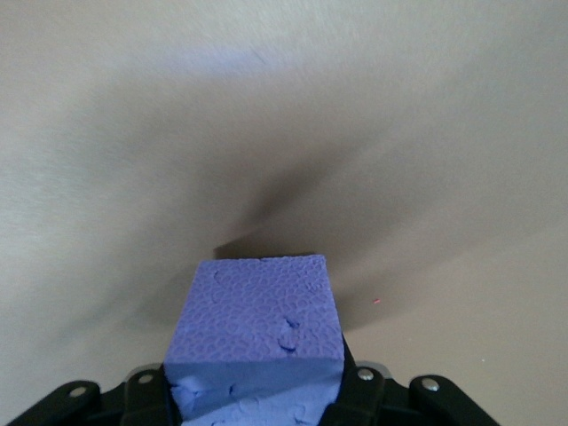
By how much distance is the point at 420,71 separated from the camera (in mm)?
135

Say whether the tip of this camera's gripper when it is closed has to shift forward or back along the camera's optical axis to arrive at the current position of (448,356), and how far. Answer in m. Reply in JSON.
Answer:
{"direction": "forward", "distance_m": 0.036}

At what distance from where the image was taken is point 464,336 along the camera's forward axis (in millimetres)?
195

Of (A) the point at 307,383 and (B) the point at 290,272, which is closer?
(A) the point at 307,383

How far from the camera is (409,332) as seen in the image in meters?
0.191

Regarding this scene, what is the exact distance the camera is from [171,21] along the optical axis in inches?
4.83

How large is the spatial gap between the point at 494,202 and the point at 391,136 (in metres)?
0.063

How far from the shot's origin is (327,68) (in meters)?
0.133

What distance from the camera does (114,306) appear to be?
0.170m

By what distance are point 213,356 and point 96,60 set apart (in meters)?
0.114

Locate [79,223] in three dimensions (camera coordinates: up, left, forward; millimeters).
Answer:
(-4, 92, 151)

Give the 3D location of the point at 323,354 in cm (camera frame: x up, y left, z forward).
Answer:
(-4.5, -1.2, 11.0)

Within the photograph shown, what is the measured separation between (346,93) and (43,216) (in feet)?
0.460

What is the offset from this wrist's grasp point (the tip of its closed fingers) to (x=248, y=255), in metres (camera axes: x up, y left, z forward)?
(0.040, 0.007, 0.000)

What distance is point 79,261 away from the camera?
159mm

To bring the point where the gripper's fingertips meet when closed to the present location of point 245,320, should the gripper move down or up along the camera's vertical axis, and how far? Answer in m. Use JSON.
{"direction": "up", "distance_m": 0.022}

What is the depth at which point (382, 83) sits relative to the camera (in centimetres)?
13.6

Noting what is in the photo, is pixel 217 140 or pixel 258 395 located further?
pixel 217 140

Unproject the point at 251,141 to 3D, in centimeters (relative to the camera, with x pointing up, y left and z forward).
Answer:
(3.0, 1.4, 14.2)

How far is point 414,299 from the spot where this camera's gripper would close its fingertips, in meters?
0.082

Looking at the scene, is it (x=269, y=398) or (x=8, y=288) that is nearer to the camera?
(x=269, y=398)

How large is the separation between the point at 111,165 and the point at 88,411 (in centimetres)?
9.0

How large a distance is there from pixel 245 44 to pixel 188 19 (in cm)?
2.2

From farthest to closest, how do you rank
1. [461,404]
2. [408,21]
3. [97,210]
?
[97,210] → [408,21] → [461,404]

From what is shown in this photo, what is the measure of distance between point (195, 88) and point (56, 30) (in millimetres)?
51

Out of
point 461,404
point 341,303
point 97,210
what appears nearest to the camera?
point 461,404

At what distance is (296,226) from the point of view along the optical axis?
6.28 inches
